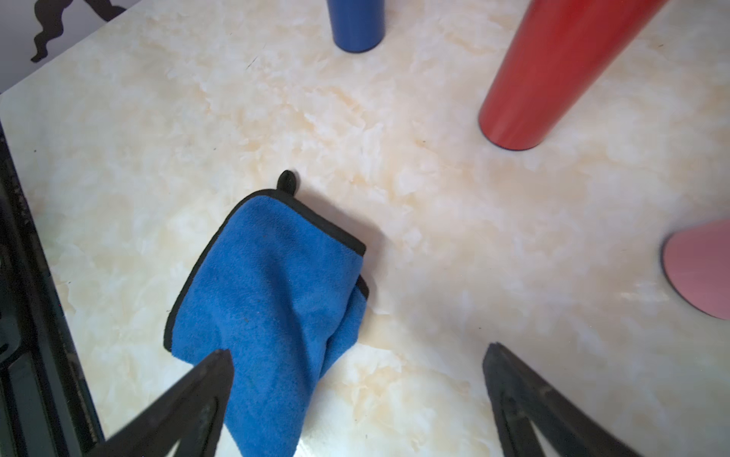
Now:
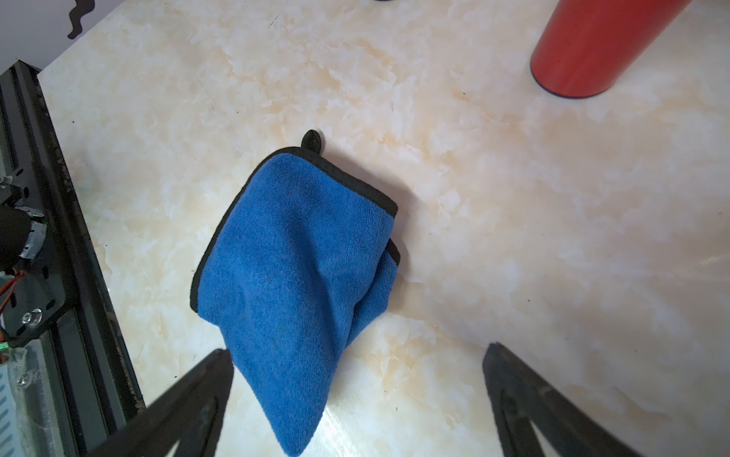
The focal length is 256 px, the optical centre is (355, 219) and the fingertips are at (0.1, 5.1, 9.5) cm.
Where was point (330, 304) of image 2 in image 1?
[304, 340]
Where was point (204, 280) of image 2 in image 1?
[180, 320]
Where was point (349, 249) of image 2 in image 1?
[322, 288]
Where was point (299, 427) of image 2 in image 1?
out of view
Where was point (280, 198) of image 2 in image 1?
[257, 241]
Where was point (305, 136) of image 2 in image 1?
[280, 176]
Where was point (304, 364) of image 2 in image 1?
[279, 401]
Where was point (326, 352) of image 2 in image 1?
[300, 387]
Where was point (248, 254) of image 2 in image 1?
[225, 296]
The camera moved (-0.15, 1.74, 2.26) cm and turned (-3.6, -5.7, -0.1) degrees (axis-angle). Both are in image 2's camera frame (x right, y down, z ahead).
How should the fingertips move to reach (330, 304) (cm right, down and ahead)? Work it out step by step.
Same point in image 1: (304, 340)
Lens distortion: small, but non-square pixels can throw off triangulation
Estimated depth: about 17.8 cm
Right of the camera: about -1.8 cm
Down from the camera: about 5.5 cm
Offset = (right, down, depth) - fingertips = (-1.8, 5.5, 17.8) - (0.1, 5.1, 9.5) = (-1.9, 0.4, 8.3) cm
Is that point where the fingertips would close? no
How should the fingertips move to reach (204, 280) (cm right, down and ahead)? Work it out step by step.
Same point in image 1: (180, 320)
Lens distortion: small, but non-square pixels can throw off triangulation
Estimated depth: about 19.4 cm
Right of the camera: about -11.5 cm
Down from the camera: about 4.3 cm
Offset = (right, down, depth) - fingertips = (-11.5, 4.3, 19.4) - (0.1, 5.1, 9.5) = (-11.6, -0.8, 9.9) cm
Is that point where the fingertips would close? no
